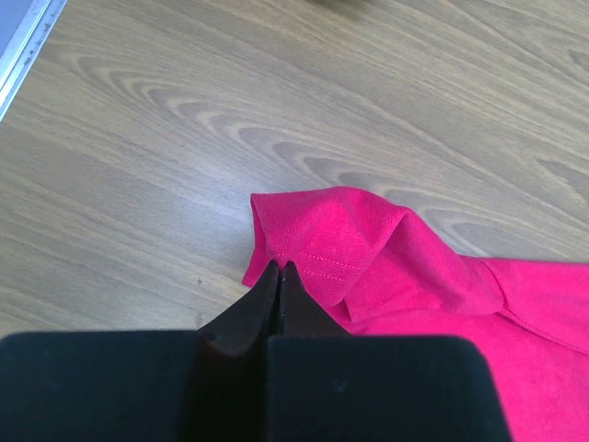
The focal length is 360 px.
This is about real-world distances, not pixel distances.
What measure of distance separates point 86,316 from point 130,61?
0.17 m

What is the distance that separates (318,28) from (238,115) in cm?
8.9

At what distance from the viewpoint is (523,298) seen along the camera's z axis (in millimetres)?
260

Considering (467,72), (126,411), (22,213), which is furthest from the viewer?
(467,72)

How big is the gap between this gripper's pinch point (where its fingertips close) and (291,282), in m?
0.03

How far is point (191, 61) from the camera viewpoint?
24.9 centimetres

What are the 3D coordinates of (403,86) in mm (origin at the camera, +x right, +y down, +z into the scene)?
(79, -104, 267)

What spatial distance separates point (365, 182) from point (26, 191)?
228 millimetres

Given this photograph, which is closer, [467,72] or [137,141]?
[137,141]

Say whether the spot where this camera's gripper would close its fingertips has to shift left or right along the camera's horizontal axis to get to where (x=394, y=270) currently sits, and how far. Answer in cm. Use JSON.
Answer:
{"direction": "right", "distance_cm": 7.3}

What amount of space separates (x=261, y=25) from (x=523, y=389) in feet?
1.07

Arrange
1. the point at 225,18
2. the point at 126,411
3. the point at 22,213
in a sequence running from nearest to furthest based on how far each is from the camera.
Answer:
the point at 126,411
the point at 22,213
the point at 225,18

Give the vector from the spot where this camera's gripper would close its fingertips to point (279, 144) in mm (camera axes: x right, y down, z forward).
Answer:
(-7, -74, 104)

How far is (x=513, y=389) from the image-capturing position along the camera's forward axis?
26.0cm

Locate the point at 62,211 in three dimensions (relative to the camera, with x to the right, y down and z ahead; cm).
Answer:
(-15.4, -1.0, 23.4)

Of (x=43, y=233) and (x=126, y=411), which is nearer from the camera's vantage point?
(x=126, y=411)

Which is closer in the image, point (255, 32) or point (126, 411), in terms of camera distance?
point (126, 411)

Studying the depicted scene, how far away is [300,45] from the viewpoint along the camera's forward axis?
259 millimetres

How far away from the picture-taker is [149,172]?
242 mm

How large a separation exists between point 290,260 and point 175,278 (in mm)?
114

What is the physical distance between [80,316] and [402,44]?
0.972 feet

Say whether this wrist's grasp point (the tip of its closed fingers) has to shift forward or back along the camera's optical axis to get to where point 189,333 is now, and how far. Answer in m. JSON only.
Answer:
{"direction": "back", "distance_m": 0.115}

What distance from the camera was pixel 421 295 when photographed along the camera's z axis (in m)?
0.25

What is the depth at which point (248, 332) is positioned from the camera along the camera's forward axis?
77mm

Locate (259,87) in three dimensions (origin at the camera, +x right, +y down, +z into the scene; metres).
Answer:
(-0.026, -0.098, 0.254)

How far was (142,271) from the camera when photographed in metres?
0.24

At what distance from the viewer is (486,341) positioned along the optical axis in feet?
0.85
